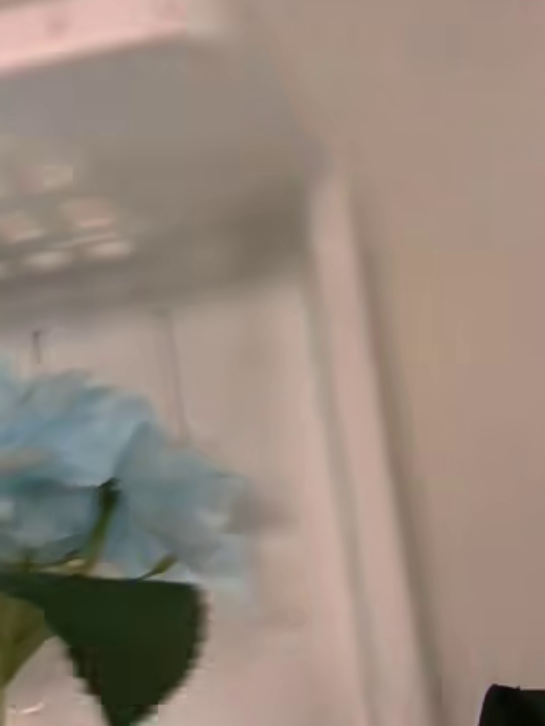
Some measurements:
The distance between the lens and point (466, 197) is 0.268 m.
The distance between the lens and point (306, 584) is 0.254 m.
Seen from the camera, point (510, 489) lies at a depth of 0.265 m.
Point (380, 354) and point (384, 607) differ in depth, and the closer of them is point (384, 607).
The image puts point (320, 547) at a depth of 0.253 m.
